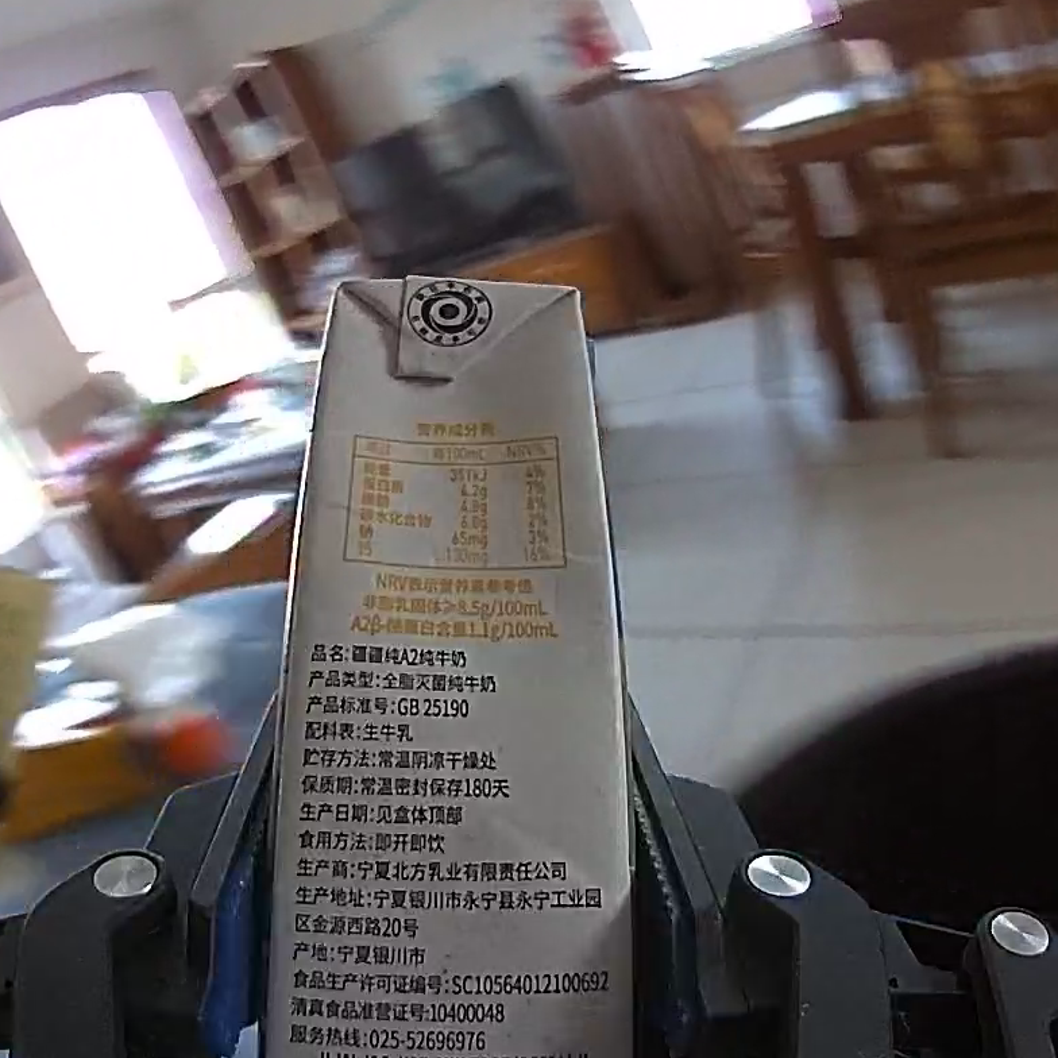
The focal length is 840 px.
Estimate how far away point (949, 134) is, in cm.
139.3
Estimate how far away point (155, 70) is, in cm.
459.7
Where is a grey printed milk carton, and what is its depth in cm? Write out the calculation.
Position in the image: (450, 767)
Edges: (281, 743), (628, 746)
Size in pixels = sqrt((628 - 281)^2 + (746 - 743)^2) = 347 px
True size ≈ 4.3 cm
Distance from the camera = focal length * true size / size in pixels = 840 * 4.3 / 347 = 10.4 cm
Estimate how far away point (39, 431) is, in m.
3.951
